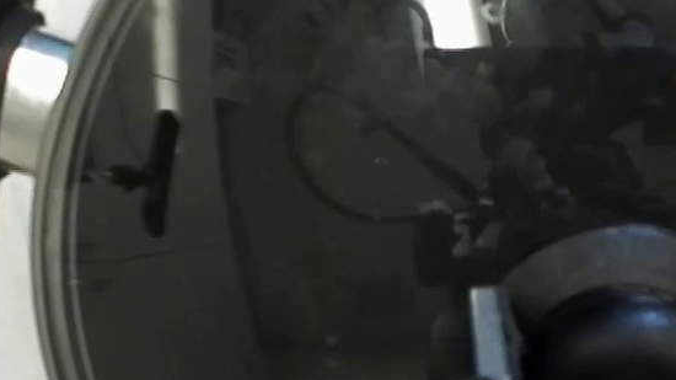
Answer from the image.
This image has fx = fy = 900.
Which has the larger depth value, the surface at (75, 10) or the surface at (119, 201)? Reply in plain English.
The surface at (75, 10), by depth.
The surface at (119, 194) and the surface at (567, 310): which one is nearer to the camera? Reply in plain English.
The surface at (567, 310), I think.
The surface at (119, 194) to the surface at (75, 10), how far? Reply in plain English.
Close to 14.0 cm.
